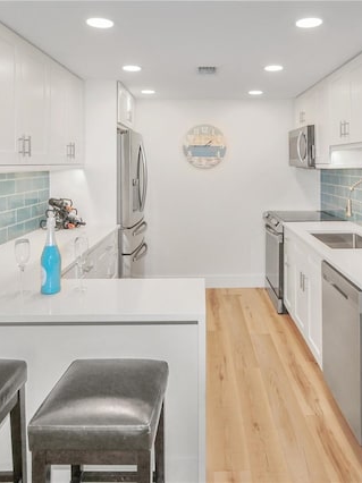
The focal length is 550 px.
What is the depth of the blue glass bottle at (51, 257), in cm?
224.4
